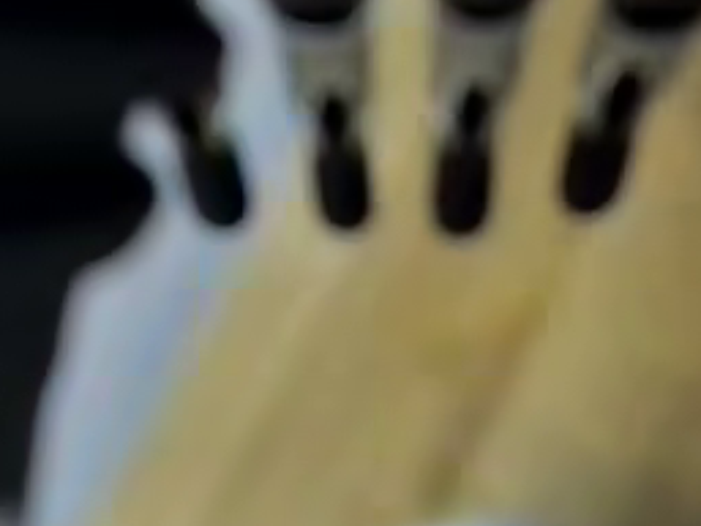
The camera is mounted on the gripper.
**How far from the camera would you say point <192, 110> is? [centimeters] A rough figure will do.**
Point <192, 110> sits about 12 cm away.

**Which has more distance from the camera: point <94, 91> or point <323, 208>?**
My answer is point <323, 208>.

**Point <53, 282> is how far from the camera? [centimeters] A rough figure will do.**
That's 6 cm.

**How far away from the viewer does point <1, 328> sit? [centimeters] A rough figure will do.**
Close to 6 cm.

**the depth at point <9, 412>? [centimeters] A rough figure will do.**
The depth is 7 cm.

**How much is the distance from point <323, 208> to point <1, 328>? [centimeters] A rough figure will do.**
My estimate is 8 cm.

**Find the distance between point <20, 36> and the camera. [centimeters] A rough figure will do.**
Point <20, 36> sits about 5 cm away.

